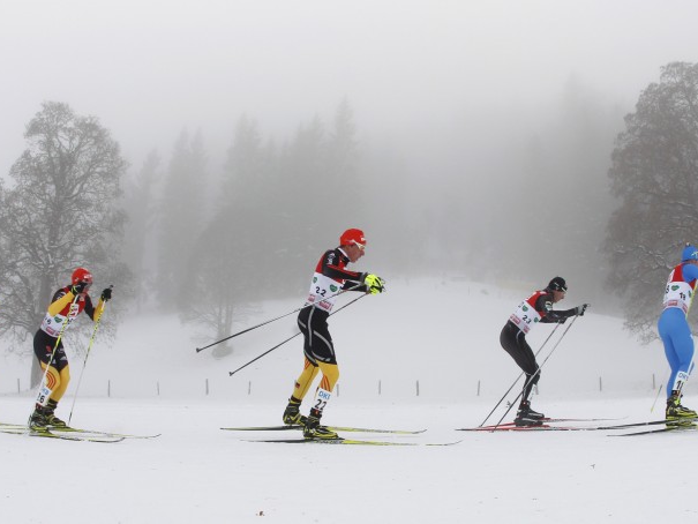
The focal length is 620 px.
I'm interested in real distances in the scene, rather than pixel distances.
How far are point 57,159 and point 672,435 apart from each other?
2754 cm

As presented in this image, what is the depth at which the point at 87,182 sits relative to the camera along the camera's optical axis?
2807cm

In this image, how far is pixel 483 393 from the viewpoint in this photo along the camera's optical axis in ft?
87.0

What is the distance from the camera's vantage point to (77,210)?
27693mm

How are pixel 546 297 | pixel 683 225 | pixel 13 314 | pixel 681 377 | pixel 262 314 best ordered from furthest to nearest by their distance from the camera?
pixel 262 314
pixel 13 314
pixel 683 225
pixel 546 297
pixel 681 377

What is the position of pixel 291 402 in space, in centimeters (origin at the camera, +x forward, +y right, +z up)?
(915, -83, -205)

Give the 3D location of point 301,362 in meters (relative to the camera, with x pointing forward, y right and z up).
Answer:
(32.60, -2.43, -5.28)

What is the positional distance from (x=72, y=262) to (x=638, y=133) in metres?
24.1

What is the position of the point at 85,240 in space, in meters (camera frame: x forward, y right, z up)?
(27.34, -11.13, 0.90)

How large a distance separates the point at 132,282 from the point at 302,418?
21.3 metres

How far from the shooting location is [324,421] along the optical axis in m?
12.4

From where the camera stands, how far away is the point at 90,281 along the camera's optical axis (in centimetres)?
980

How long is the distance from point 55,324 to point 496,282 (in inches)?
2303

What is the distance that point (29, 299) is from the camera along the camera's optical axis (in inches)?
1040

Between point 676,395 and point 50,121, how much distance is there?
88.9 feet

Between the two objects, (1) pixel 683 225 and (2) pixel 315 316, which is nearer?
(2) pixel 315 316

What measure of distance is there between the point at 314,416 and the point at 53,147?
2402 centimetres

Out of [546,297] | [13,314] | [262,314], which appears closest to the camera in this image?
[546,297]

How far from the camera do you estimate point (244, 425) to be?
36.5 ft

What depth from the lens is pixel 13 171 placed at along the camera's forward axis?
27.1m

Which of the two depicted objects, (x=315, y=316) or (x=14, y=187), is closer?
(x=315, y=316)

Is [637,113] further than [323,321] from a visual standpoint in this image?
Yes

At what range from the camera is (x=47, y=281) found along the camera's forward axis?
87.4 feet
